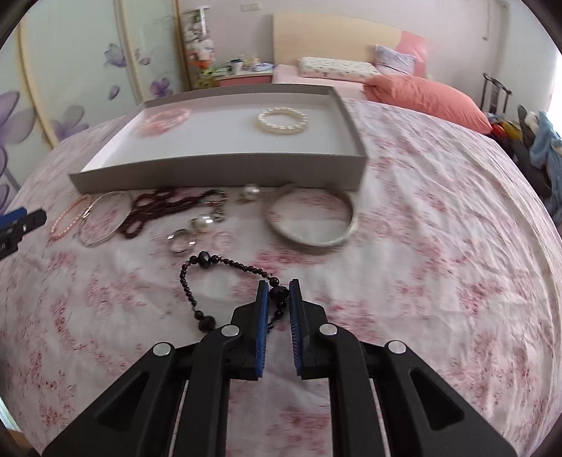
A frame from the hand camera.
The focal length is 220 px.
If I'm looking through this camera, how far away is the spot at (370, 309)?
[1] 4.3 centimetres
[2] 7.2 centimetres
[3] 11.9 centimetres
3
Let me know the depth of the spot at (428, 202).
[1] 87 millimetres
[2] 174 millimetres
2
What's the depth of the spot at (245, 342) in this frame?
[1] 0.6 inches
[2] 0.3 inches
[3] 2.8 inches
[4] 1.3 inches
3
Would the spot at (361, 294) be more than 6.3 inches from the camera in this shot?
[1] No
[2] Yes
1
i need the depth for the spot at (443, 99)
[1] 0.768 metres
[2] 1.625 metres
1
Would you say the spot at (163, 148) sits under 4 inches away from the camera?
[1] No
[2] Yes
1
